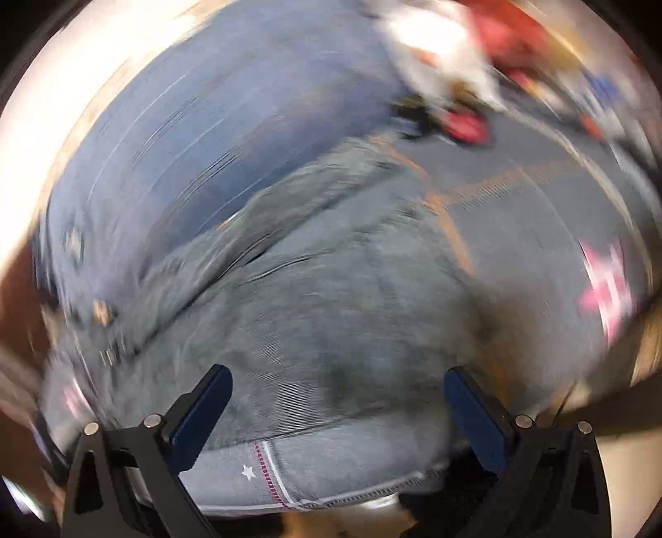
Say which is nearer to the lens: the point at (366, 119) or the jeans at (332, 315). The jeans at (332, 315).
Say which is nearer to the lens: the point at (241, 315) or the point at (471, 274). The point at (471, 274).
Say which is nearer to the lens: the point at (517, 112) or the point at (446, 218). The point at (446, 218).
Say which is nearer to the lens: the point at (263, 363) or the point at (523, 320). The point at (523, 320).
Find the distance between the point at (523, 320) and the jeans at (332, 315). About 5.8 inches.
